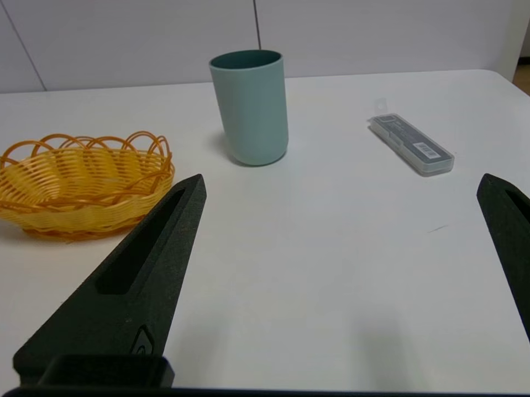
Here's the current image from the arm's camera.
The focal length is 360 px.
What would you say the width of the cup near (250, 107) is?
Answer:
About 66mm
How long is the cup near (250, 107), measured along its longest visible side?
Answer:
About 122mm
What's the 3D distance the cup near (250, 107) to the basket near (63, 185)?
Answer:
About 201mm
